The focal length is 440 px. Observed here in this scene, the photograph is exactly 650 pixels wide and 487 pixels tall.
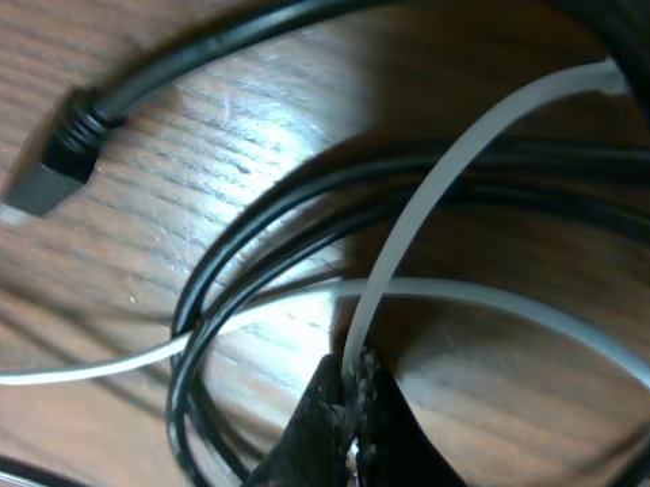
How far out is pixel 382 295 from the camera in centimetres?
8.6

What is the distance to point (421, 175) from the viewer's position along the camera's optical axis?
2.87 inches

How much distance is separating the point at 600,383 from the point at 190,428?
101 millimetres

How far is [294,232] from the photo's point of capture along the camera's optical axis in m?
0.09

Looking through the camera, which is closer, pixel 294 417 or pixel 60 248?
pixel 294 417

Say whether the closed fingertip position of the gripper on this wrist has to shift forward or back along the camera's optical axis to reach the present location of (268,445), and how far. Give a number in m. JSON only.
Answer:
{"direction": "forward", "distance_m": 0.025}

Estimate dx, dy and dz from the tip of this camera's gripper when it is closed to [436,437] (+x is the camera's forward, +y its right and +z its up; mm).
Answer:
(9, 23, -12)

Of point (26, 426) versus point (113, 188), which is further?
point (26, 426)

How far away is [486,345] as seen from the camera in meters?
0.09

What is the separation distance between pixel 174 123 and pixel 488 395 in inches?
3.33

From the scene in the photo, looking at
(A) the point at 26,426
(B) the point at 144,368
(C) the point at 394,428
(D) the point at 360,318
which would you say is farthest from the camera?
(A) the point at 26,426

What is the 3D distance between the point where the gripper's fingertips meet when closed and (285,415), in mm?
24

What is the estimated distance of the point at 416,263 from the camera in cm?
8.3

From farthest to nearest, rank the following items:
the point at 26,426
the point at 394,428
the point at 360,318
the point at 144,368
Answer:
the point at 26,426 > the point at 144,368 > the point at 360,318 > the point at 394,428

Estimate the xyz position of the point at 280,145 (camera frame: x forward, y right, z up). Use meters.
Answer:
(0.078, -0.008, 0.017)

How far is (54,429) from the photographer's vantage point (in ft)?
0.46

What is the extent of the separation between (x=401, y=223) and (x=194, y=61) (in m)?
0.04

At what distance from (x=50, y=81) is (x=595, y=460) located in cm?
13.8

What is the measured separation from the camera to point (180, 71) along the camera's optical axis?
73 mm

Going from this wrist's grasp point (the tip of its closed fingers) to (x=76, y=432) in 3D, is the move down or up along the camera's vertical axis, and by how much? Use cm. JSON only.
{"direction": "down", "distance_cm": 2.4}

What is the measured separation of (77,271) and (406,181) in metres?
0.08

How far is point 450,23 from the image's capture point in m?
0.06

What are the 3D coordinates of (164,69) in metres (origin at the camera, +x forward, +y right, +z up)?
(0.073, -0.026, 0.029)

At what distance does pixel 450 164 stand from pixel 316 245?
0.03m

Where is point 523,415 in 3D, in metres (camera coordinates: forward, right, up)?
(0.095, 0.044, -0.038)

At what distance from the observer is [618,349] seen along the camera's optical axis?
7.8 centimetres
